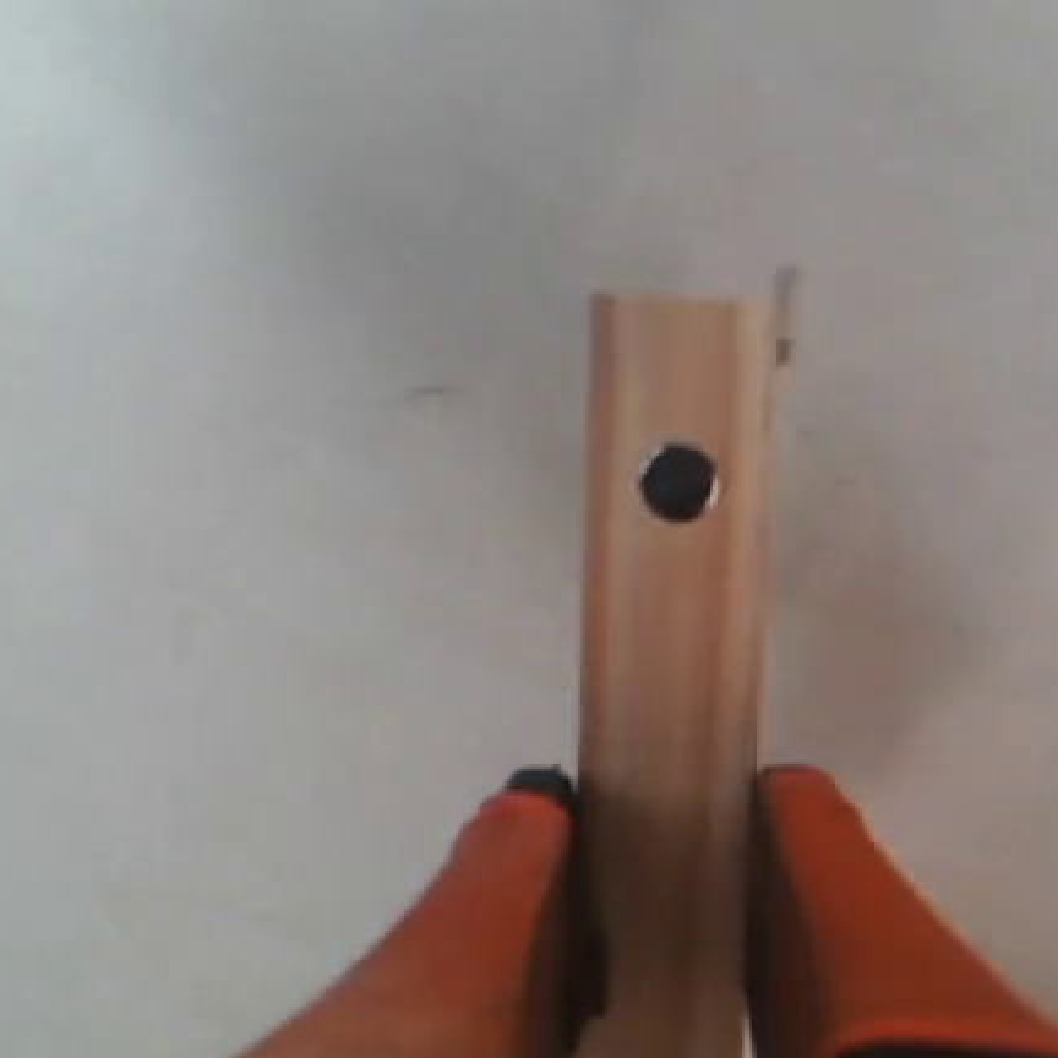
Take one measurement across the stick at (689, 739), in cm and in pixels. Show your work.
True size ≈ 1.5 cm
Endpoints: (582, 735), (756, 742)
Apparent size = √((756 - 582)² + (742 - 735)²) = 174 px
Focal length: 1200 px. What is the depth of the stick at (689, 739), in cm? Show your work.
Depth = focal length × true size / apparent size = 1200 × 1.5 / 174 = 10.3 cm
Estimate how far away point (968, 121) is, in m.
0.145
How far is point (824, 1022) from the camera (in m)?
0.075
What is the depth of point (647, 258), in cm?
15.3
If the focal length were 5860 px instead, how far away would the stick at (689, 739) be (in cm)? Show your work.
Depth = focal length × true size / apparent size = 5860 × 1.5 / 174 = 50.5 cm
